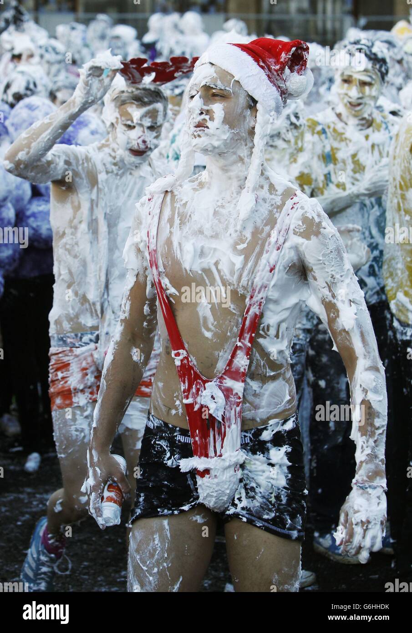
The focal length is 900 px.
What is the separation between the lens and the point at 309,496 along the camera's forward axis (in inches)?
182

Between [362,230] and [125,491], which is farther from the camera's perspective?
[362,230]

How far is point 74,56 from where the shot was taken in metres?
11.0

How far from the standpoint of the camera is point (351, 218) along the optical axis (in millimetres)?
4754

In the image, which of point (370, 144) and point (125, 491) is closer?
point (125, 491)

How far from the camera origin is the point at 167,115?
4.14 metres

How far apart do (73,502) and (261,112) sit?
6.25 feet

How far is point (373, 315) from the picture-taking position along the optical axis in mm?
4719

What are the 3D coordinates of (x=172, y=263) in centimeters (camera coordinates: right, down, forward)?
(-9, -15, 256)

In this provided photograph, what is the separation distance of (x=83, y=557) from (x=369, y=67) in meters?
3.07

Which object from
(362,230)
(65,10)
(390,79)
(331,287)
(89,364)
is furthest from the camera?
(65,10)

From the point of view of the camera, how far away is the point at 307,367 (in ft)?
15.4

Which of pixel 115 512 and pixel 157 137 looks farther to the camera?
pixel 157 137

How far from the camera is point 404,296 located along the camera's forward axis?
3947mm

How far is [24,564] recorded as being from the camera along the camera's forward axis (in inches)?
150

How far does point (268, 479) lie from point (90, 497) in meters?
0.54

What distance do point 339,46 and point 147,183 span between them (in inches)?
113

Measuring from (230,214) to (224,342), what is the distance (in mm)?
365

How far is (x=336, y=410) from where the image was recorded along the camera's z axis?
456 cm

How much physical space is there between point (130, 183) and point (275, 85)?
5.06 feet

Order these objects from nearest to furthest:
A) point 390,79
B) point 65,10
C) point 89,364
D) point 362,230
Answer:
point 89,364 → point 362,230 → point 390,79 → point 65,10

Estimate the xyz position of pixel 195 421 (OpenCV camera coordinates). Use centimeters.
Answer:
(-3, 29, 249)

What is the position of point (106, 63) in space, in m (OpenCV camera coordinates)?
(-0.39, -1.00, 3.55)
